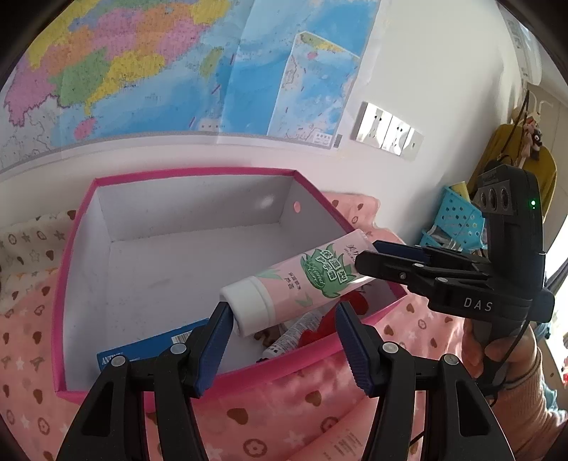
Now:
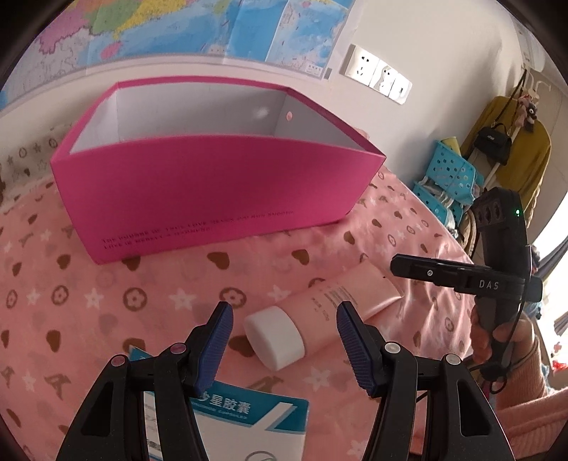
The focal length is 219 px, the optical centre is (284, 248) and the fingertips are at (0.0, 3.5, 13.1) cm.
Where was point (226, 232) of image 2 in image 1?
[242, 384]
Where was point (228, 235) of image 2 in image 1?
[244, 386]
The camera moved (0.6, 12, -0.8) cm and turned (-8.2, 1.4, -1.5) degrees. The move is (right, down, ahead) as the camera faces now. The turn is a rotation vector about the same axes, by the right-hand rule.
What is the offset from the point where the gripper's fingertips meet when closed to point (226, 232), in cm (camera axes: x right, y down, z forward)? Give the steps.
In image 1: (242, 384)
Lens distortion: too large to triangulate
Depth by eye ~ 19.2 cm
Right of the camera = (x - centre x) * depth / focal length = (226 - 284) * 19.2 / 219 = -5.1 cm
Down from the camera = (y - centre y) * depth / focal length = (232 - 248) * 19.2 / 219 = -1.4 cm
From the fingertips = (right, down, depth) - fingertips = (-5.1, -1.4, 19.2) - (0.0, 3.5, 13.1) = (-5.1, -4.9, 6.1) cm
Would the fingertips close on that exact spot? no
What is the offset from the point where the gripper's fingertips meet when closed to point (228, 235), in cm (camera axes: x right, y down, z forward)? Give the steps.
In image 1: (244, 386)
Lens distortion: too large to triangulate
Depth by eye ~ 19.6 cm
Right of the camera = (x - centre x) * depth / focal length = (228 - 284) * 19.6 / 219 = -5.0 cm
Down from the camera = (y - centre y) * depth / focal length = (235 - 248) * 19.6 / 219 = -1.2 cm
From the fingertips = (right, down, depth) - fingertips = (-5.0, -1.2, 19.6) - (0.0, 3.5, 13.1) = (-5.0, -4.7, 6.5) cm
Would the fingertips close on that exact spot? no
